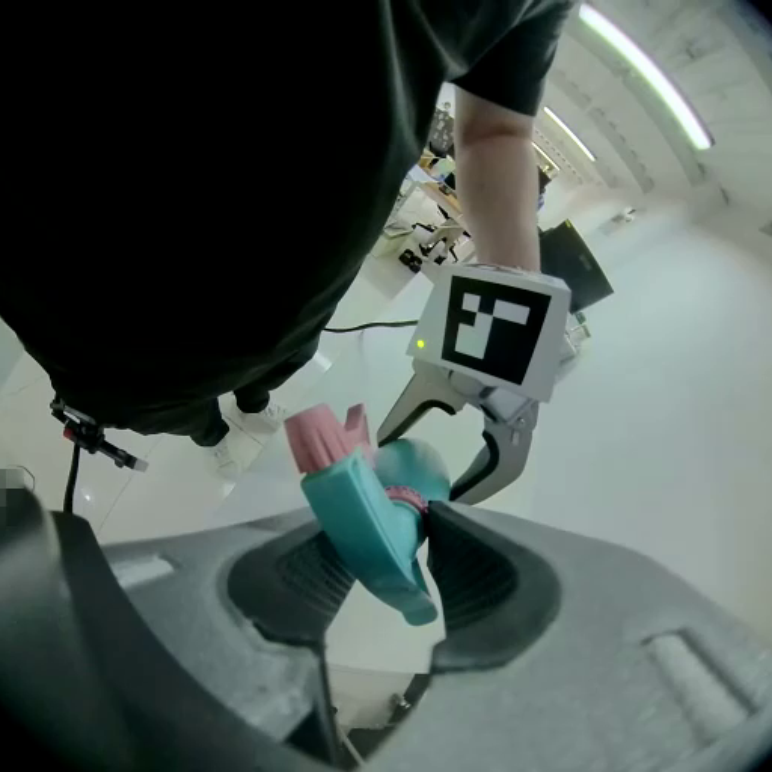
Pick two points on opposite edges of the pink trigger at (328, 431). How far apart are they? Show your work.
True size ≈ 1.7 cm
Opposite edges: (320, 404), (337, 460)
Size in the image = √((337 − 320)² + (460 − 404)²) = 59 px
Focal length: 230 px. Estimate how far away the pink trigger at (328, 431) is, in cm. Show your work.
Distance from the camera = focal length × true size ÷ size in the image = 230 × 1.7 ÷ 59 = 6.6 cm
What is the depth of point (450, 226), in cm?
176.0
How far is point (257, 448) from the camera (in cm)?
87.1
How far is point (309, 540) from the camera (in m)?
0.062
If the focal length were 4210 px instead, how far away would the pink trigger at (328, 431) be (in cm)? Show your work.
Distance from the camera = focal length × true size ÷ size in the image = 4210 × 1.7 ÷ 59 = 121.3 cm
